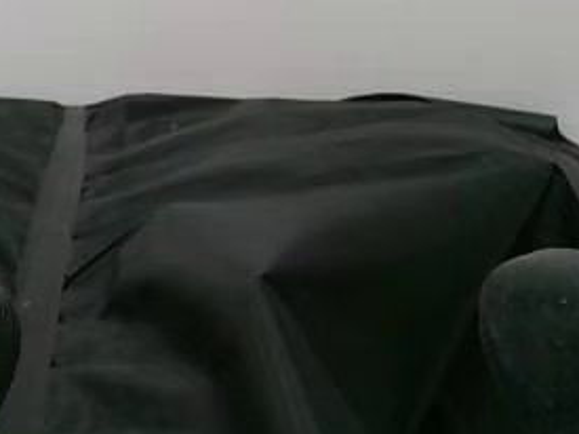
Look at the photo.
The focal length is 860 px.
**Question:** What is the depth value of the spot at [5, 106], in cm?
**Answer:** 55.5 centimeters

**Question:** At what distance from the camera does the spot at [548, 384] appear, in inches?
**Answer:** 3.6 inches

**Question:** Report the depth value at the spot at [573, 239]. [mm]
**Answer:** 357 millimeters

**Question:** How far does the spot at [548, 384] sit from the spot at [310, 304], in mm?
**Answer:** 148 millimeters

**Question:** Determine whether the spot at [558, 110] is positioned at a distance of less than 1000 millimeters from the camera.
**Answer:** Yes

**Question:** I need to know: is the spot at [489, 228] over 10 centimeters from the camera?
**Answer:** Yes

